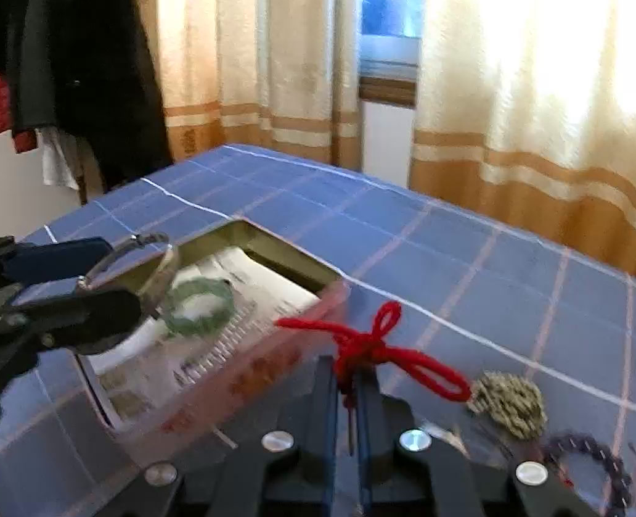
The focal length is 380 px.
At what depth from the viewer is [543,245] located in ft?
1.250

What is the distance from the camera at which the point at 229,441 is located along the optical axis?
21.6 centimetres

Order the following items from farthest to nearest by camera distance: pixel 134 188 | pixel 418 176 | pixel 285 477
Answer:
1. pixel 418 176
2. pixel 134 188
3. pixel 285 477

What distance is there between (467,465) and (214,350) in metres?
0.240

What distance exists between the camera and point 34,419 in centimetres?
21.0

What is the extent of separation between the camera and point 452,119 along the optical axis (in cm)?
71.4

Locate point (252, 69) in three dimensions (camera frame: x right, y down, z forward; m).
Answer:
(-0.187, -0.525, 0.948)

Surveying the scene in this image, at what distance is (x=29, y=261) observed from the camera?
0.480 ft

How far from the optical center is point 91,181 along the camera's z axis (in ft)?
3.989

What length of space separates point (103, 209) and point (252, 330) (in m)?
0.353

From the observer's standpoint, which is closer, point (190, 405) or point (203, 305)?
point (190, 405)

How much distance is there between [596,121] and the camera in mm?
520

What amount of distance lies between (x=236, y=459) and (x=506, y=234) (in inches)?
16.19

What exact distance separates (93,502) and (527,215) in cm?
79.7

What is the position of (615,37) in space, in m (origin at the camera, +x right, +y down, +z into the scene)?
(0.518, -0.403, 0.426)

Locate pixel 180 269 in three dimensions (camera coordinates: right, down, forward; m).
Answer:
(-0.130, 0.010, 0.341)

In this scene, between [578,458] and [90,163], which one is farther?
[90,163]

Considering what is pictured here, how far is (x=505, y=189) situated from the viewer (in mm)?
671

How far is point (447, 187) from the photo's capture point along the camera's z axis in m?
0.795

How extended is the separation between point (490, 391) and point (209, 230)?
0.275 m

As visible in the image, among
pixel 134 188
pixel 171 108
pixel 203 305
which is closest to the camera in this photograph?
pixel 203 305

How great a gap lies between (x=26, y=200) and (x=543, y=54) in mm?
1563

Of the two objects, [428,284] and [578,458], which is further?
[428,284]
